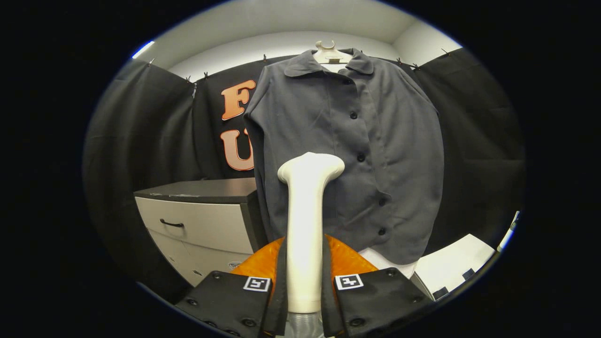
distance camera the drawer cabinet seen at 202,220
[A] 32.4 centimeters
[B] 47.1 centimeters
[A] 32.4 centimeters
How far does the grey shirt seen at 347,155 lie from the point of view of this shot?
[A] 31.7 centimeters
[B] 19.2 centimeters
[A] 31.7 centimeters
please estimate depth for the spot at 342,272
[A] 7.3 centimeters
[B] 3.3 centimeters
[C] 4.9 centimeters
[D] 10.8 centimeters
[A] 7.3 centimeters
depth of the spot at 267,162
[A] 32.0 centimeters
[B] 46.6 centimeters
[A] 32.0 centimeters
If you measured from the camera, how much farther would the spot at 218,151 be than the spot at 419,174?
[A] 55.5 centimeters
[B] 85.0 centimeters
[B] 85.0 centimeters
